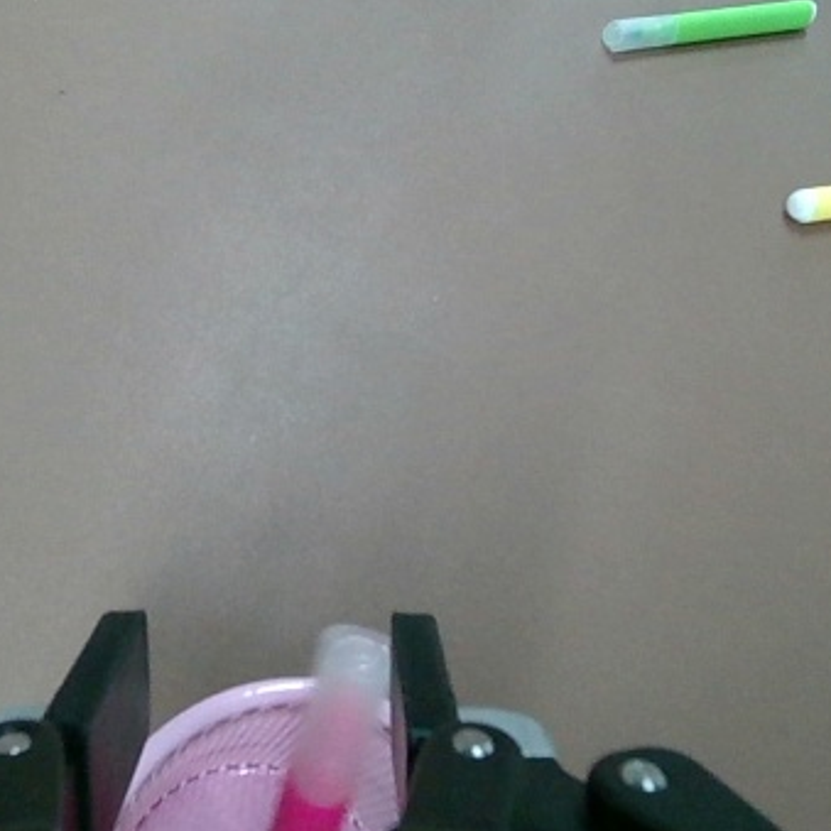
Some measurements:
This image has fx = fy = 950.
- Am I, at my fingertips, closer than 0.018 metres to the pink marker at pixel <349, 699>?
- no
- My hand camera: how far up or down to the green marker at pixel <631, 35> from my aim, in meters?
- up by 0.188 metres
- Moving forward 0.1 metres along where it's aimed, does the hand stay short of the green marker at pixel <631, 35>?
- yes
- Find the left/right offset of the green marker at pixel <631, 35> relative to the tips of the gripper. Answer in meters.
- right by 0.164 metres
